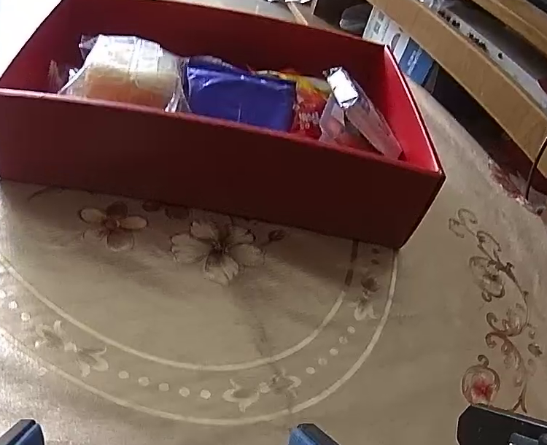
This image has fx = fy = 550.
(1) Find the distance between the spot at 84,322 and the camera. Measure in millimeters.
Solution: roughly 259 mm
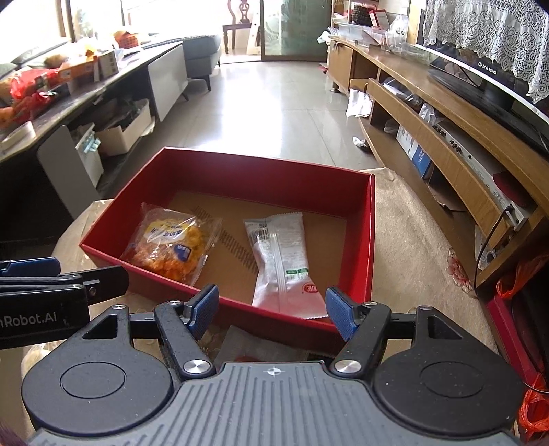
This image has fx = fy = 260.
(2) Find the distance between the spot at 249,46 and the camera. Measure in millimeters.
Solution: roughly 2314 mm
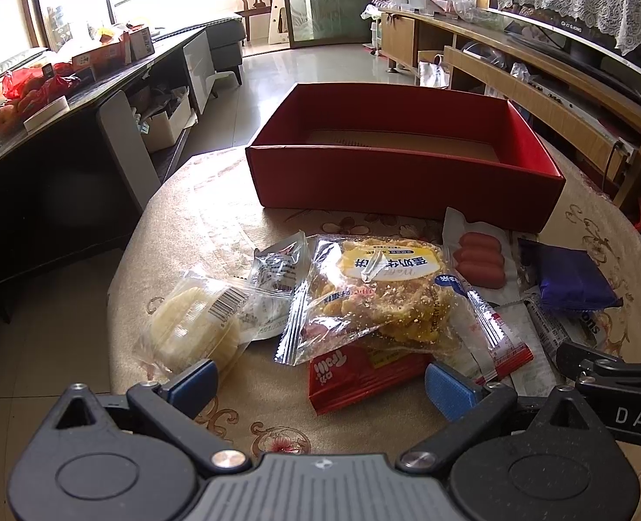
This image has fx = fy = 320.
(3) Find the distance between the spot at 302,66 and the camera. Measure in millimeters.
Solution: roughly 1703 mm
